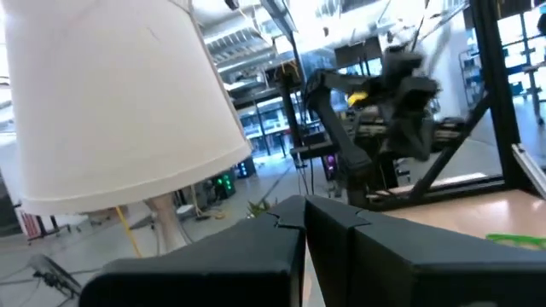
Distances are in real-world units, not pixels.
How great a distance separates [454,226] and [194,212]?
3923mm

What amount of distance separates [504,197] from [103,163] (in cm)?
76.7

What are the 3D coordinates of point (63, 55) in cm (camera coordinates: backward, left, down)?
(-24.2, 18.7, -8.9)

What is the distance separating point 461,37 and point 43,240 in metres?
7.310

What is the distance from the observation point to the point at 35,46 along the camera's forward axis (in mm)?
243

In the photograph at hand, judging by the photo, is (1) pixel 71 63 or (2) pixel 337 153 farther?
(2) pixel 337 153

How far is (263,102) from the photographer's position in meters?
4.762

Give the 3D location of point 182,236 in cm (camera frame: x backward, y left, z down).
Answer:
(-36.9, 12.3, 10.7)

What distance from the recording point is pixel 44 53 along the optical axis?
0.242 m

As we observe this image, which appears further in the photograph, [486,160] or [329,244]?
[486,160]

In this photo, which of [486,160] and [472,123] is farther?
[486,160]

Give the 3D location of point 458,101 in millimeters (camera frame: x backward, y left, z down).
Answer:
(-3801, -2545, -772)

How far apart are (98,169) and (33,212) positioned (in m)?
0.077

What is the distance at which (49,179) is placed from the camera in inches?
9.68

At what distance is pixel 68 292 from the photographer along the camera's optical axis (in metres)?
2.551

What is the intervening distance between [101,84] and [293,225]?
0.253 metres

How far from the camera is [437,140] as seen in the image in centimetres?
48.4

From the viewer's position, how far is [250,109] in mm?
4836

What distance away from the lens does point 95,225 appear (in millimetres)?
4909

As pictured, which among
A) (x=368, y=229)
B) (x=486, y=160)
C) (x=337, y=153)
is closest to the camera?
(x=368, y=229)

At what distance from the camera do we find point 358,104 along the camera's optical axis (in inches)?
23.42

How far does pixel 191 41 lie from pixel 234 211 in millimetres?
3482

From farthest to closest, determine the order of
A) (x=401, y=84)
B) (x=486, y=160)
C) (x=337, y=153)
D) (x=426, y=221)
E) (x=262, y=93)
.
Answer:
(x=262, y=93) > (x=486, y=160) > (x=337, y=153) > (x=426, y=221) > (x=401, y=84)
